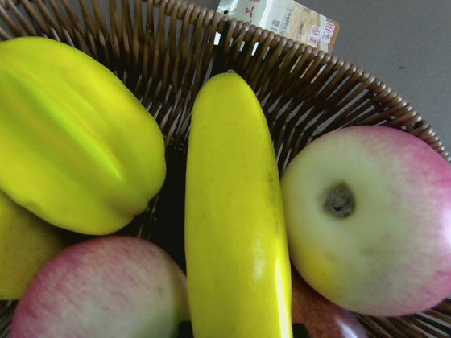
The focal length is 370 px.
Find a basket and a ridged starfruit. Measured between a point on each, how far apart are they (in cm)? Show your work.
Basket: pixel (151, 35), depth ≈ 19.0 cm
Ridged starfruit: pixel (51, 126), depth ≈ 14.2 cm
Difference in the image plane ≈ 5.7 cm
Depth difference = 19.0 − 14.2 = 4.8 cm
Total distance = √(difference in the image plane² + depth difference²) = √(5.7² + 4.8²) = 7.5 cm
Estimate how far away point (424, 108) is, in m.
0.224
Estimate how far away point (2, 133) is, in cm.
14.7
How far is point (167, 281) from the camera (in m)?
0.149
